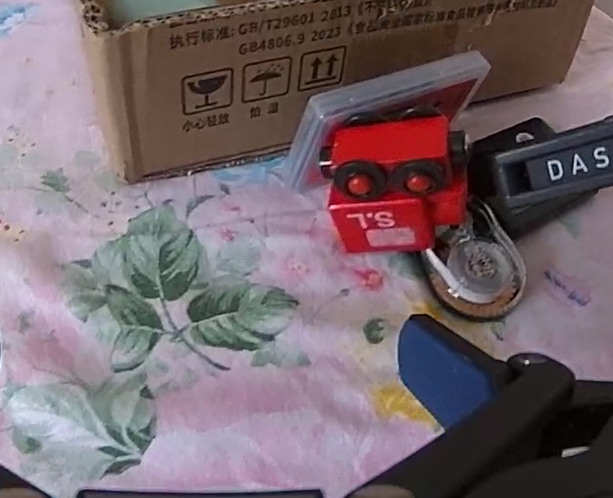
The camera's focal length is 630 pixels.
Between the spot at (209, 197) and the spot at (217, 362), the more distant from the lens is the spot at (209, 197).
When the spot at (148, 331) and the spot at (600, 205) are compared by distance to the camera, the closer is the spot at (148, 331).
As for the spot at (501, 8) and the spot at (130, 294), the farther away is the spot at (501, 8).
The estimated depth of the spot at (103, 243) from the camera is 232 millimeters.
A string stretched from the spot at (217, 362) to the spot at (600, 205) would measure 195 millimeters.
